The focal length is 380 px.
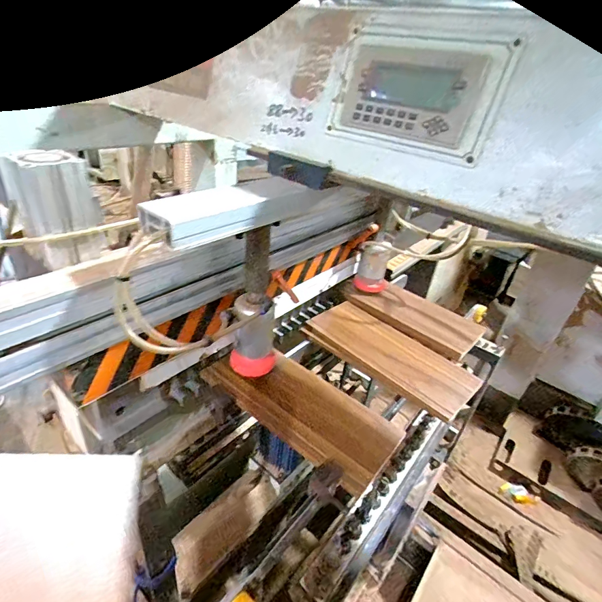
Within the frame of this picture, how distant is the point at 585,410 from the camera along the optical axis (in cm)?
174.2

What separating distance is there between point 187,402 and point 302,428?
8.18 inches

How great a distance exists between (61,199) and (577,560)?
71.37 inches

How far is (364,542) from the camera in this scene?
62.0 centimetres

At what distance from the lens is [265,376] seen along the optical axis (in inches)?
26.67

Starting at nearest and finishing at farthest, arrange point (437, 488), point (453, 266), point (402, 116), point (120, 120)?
1. point (402, 116)
2. point (120, 120)
3. point (437, 488)
4. point (453, 266)

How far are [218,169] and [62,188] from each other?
2.610ft

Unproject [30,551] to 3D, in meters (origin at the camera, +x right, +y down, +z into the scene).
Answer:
(-0.189, 0.175, 0.263)

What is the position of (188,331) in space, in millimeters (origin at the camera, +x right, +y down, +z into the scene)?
(-176, 47, 588)

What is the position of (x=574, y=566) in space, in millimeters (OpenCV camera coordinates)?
(928, 900, 1277)

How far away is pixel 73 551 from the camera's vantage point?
27.3 centimetres

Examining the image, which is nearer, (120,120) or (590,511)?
(120,120)

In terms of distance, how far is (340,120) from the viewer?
1.751ft

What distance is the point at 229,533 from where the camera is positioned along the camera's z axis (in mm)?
936

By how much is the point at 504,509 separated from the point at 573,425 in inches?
23.14

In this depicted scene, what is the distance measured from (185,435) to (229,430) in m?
0.158

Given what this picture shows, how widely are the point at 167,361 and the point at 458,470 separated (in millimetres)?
1529

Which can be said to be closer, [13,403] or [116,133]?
[116,133]

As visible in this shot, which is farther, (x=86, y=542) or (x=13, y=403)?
(x=13, y=403)

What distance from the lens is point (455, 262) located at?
6.550 feet

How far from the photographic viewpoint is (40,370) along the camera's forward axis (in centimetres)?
43.6

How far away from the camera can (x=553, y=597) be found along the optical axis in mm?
1198

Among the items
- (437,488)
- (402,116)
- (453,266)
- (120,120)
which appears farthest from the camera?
(453,266)
